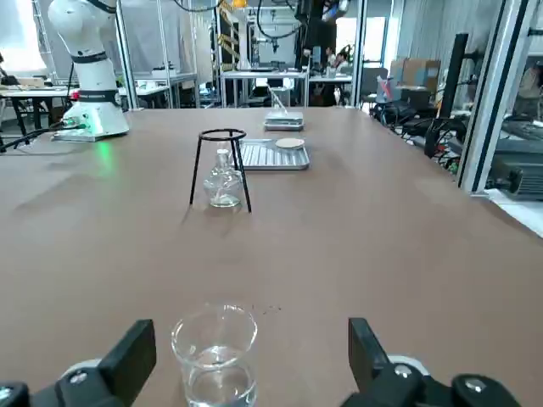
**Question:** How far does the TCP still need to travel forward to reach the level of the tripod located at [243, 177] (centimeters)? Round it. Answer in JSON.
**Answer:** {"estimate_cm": 41}

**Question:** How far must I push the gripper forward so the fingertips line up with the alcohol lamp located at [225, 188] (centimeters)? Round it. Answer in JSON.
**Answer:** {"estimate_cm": 42}

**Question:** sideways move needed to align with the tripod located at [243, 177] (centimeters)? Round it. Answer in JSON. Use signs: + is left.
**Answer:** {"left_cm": 4}

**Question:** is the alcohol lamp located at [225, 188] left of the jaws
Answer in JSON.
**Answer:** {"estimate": true}

